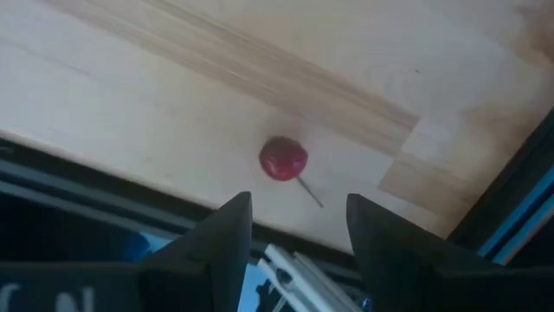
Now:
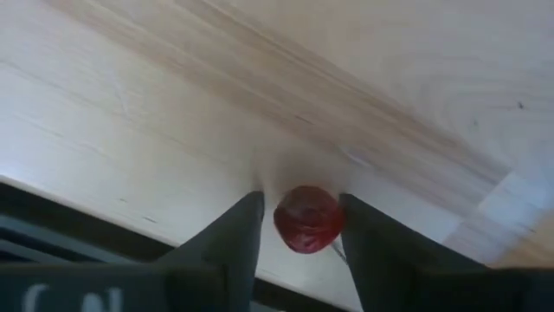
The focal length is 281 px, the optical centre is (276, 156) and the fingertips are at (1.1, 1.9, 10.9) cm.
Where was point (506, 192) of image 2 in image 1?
[420, 135]
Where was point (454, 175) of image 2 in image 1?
[381, 124]
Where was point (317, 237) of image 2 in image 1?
[290, 169]
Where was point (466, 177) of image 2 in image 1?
[389, 125]
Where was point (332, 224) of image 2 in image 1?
[300, 162]
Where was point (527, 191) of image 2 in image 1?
[435, 132]
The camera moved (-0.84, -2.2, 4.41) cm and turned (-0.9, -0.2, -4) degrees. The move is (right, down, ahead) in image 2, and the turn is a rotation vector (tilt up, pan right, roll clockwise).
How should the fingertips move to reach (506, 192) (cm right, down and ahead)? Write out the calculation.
Same point in image 1: (420, 135)
Lens distortion: small
With the camera's turn undone = (420, 135) rotated by (0.9, 0.2, 4) degrees = (423, 141)
Parallax in x = 423 - 506 = -83 px
Pixels from centre = 423 - 276 = 147 px
Depth = (focal length * move right - pixels from centre * move ahead) / parallax = (281 * (-0.84) - 147 * 4.41) / (-83) = (-236.04 - 648.27) / (-83) = -884.31 / (-83) = 10.7 cm
Right of the camera = (x - centre x) * depth / focal length = (506 - 276) * 10.7 / 281 = 8.8 cm
Down from the camera = (y - centre y) * depth / focal length = (192 - 156) * 10.7 / 281 = 1.4 cm
From the fingertips = (right, down, depth) - fingertips = (8.8, 1.4, 10.7) - (1.1, 1.9, 10.9) = (7.7, -0.5, -0.2) cm
Would the fingertips close on that exact spot? no
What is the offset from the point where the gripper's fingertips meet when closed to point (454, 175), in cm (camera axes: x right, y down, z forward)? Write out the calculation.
Same point in image 1: (381, 124)
Lens distortion: small
With the camera's turn undone = (381, 124) rotated by (0.9, 0.2, 4) degrees = (384, 127)
Parallax in x = 384 - 454 = -70 px
Pixels from centre = 384 - 276 = 108 px
Depth = (focal length * move right - pixels from centre * move ahead) / parallax = (281 * (-0.84) - 108 * 4.41) / (-70) = (-236.04 - 476.28) / (-70) = -712.32 / (-70) = 10.2 cm
Right of the camera = (x - centre x) * depth / focal length = (454 - 276) * 10.2 / 281 = 6.5 cm
Down from the camera = (y - centre y) * depth / focal length = (175 - 156) * 10.2 / 281 = 0.7 cm
From the fingertips = (right, down, depth) - fingertips = (6.5, 0.7, 10.2) - (1.1, 1.9, 10.9) = (5.4, -1.2, -0.7) cm
Would the fingertips close on that exact spot? no
